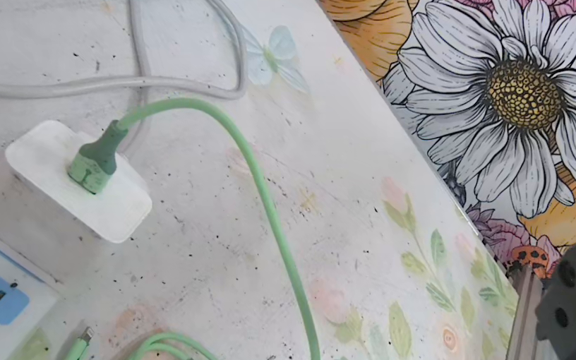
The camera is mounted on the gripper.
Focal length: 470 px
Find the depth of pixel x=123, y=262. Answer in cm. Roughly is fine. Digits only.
31
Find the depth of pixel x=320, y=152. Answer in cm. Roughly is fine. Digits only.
49
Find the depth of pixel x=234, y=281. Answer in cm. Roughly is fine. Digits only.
35
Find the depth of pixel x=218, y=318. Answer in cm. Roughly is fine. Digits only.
32
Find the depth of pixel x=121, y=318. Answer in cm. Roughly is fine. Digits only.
29
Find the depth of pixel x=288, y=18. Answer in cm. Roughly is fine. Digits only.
57
